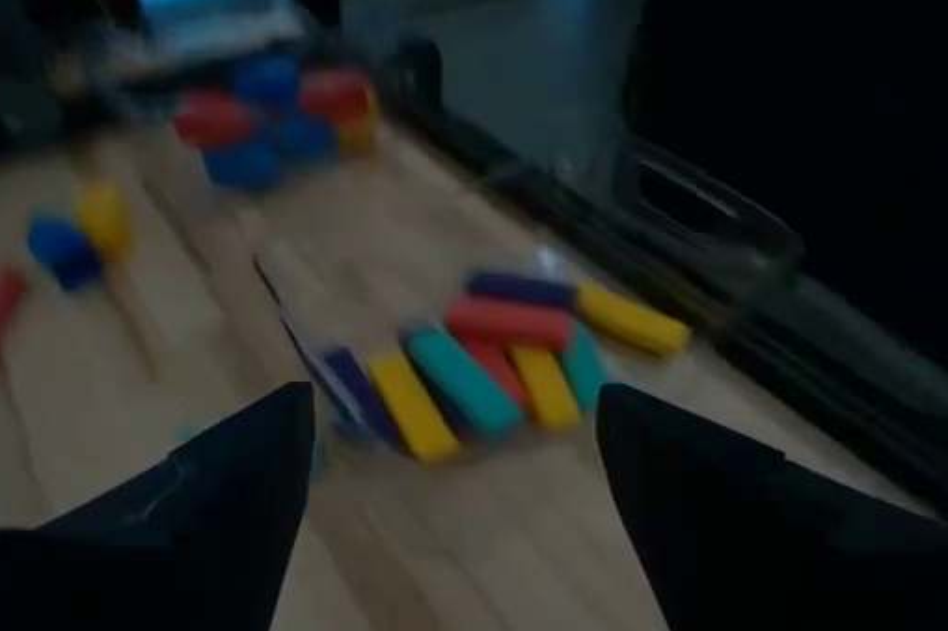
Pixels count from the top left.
Which of the long yellow-green plastic brick at (433, 445) or the red chunky block at (500, 321) would a wiper moving downward from the image's top border reach sooner?
(A) the red chunky block (B) the long yellow-green plastic brick
=> A
Printing this photo line by line beginning at the top, would the long yellow-green plastic brick at (433, 445) start printing earlier than the red chunky block at (500, 321)?
(A) no (B) yes
=> A
If only the red chunky block at (500, 321) can be moved, which way, right or left, should it go in the camera image to line up with the gripper?
(A) left (B) right
=> A
